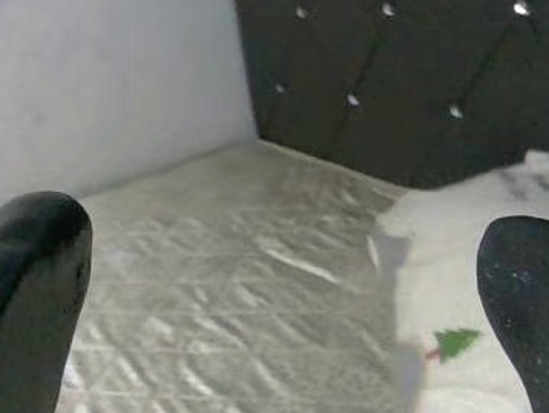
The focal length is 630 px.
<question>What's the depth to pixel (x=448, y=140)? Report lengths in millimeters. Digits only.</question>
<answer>1099</answer>
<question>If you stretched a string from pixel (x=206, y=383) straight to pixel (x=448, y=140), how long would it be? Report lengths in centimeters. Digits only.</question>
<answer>60.7</answer>
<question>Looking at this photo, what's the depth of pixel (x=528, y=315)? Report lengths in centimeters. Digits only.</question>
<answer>9.2</answer>
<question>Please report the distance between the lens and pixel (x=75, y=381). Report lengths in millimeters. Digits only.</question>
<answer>808</answer>
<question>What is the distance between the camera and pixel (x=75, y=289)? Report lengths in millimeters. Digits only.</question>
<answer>97</answer>
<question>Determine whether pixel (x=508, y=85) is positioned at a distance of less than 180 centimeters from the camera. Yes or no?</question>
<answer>Yes</answer>
